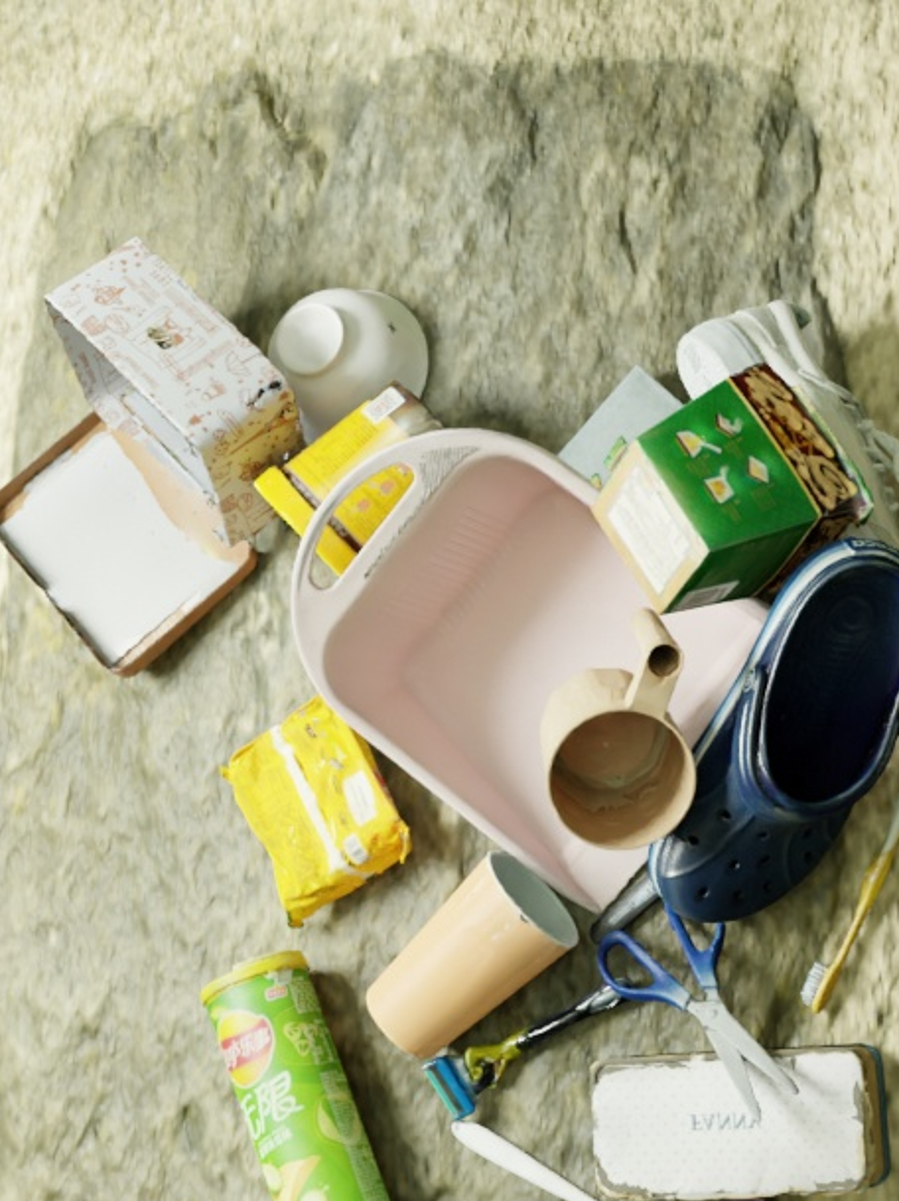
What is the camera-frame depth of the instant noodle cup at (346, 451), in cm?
117.3
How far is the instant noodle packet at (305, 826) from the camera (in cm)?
118.4
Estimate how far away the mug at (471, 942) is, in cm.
112.3
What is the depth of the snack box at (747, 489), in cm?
103.3
